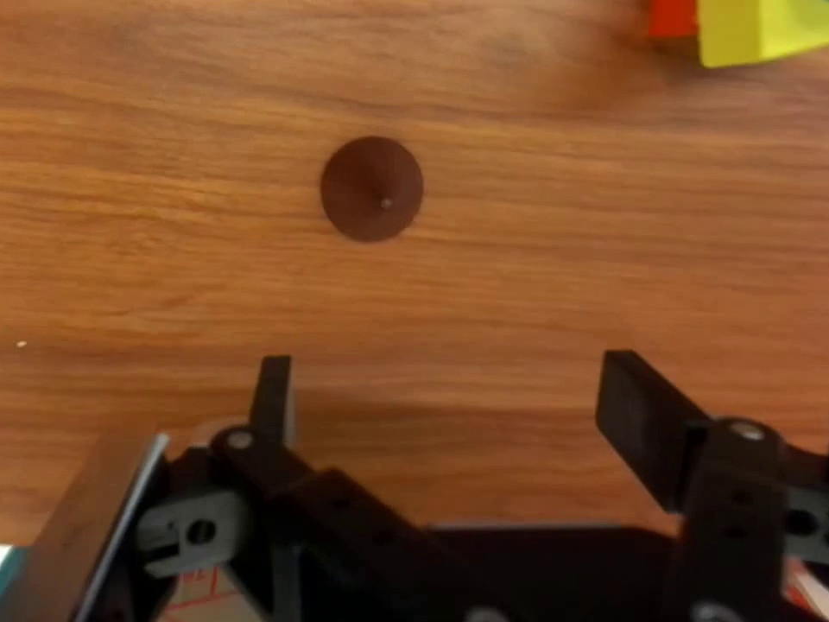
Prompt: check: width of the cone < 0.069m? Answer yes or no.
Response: Yes.

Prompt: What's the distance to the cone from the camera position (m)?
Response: It's 0.239m away.

